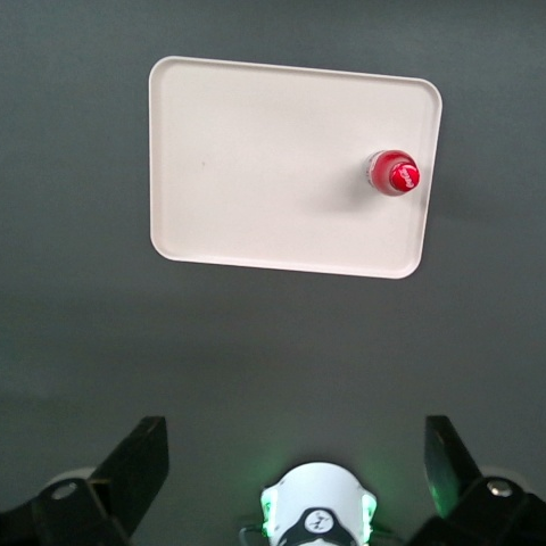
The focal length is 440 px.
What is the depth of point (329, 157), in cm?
58.9
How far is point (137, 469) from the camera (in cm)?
11.9
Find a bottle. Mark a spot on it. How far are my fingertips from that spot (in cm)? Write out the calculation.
Where the fingertips would meet: pixel (291, 424), depth ≈ 15.5 cm
Bottle: pixel (394, 173), depth ≈ 45.6 cm
Ahead = object depth − fingertip depth = 45.6 − 15.5 = 30.1 cm
Right of the fingertips ≈ 8.8 cm
Down from the fingertips ≈ -15.8 cm
Total distance = √(ahead² + right² + down²) = √(30.1² + 8.8² + (-15.8)²) = 35.1 cm
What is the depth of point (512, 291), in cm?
64.0
